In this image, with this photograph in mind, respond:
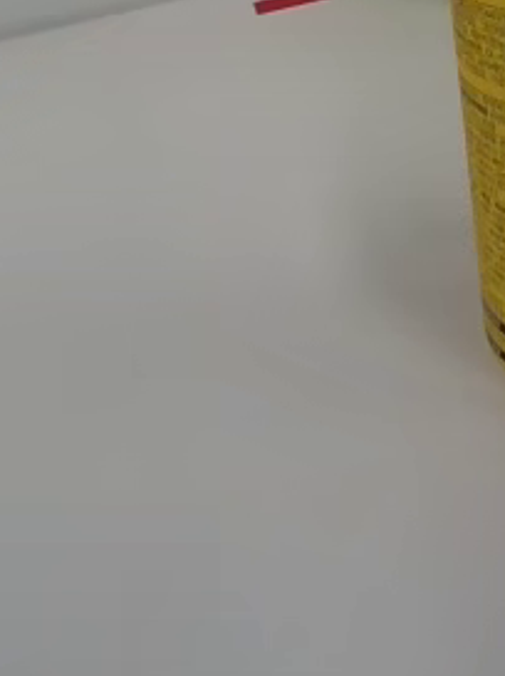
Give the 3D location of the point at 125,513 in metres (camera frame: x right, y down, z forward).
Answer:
(-0.039, 0.053, 0.321)

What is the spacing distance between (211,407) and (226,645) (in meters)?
0.090

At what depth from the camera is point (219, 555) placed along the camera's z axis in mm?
299

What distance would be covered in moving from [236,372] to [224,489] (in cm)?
5.1

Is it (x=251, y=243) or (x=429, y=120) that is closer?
(x=251, y=243)

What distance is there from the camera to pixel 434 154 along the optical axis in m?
0.422

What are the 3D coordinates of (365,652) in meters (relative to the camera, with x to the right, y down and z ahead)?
(0.030, 0.080, 0.265)

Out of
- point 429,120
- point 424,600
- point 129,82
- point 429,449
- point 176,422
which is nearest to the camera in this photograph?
point 424,600

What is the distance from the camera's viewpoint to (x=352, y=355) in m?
0.347

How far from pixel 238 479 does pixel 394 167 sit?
0.171 meters

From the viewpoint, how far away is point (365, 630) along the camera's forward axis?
10.61 inches

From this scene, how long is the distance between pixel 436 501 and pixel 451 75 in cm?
25.0

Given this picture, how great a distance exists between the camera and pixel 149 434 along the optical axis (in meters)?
0.343

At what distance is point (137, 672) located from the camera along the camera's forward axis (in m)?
0.278

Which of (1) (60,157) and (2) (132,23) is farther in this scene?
(2) (132,23)

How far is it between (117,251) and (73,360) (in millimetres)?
64

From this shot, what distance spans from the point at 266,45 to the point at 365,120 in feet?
0.354

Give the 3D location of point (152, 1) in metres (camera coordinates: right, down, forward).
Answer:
(-0.065, -0.214, 0.602)

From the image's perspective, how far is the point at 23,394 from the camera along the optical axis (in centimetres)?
37.3

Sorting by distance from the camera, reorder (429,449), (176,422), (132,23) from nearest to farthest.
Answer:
(429,449) → (176,422) → (132,23)

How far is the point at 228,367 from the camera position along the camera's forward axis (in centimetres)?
35.8

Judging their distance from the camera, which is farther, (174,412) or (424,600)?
(174,412)

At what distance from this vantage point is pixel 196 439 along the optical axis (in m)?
0.337
